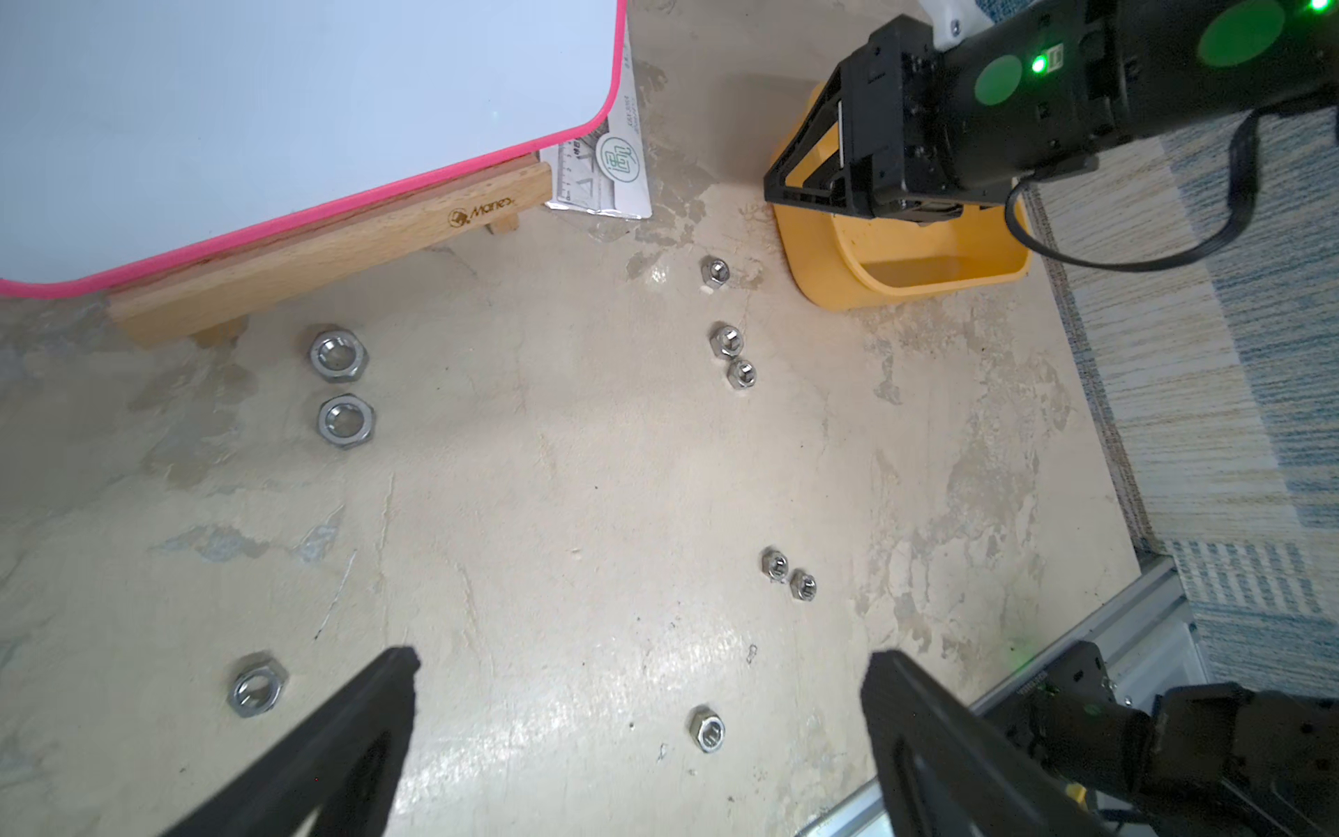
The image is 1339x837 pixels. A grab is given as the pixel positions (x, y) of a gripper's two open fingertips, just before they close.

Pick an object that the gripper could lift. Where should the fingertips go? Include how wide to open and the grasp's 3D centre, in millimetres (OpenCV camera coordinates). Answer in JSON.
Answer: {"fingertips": [[296, 383], [386, 336]], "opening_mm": 46, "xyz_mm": [-160, -24, 244]}

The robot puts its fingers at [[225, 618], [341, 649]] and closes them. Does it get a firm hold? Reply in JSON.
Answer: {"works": false, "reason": "misses"}

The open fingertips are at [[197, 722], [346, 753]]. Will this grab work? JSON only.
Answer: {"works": false, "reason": "misses"}

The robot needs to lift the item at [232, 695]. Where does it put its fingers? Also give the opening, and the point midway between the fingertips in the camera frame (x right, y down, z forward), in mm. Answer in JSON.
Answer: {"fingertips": [[199, 669], [318, 698]], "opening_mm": 48, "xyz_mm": [-175, 116, 210]}

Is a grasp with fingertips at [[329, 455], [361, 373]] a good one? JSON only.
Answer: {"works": false, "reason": "blocked"}

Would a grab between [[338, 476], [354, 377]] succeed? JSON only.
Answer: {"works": false, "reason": "blocked"}

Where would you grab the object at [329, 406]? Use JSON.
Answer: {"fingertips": [[274, 433], [414, 415]]}

